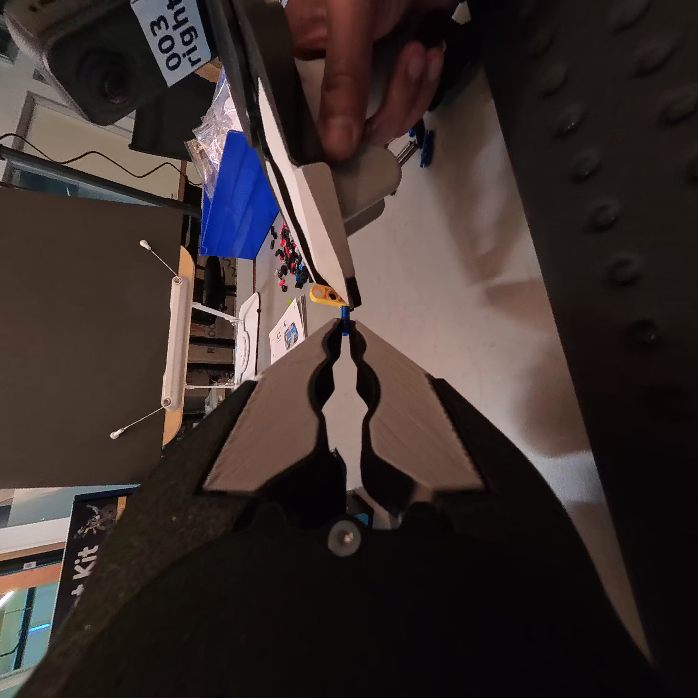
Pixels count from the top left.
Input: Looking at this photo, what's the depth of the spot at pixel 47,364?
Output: ~17.0 inches
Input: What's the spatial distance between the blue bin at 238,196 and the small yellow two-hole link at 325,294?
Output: ~15.4 inches
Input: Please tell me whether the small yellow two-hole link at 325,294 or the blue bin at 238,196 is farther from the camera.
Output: the blue bin
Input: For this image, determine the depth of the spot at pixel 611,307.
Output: ~3.9 inches
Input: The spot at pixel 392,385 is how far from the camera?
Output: ~3.6 inches
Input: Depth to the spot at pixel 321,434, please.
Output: ~3.0 inches
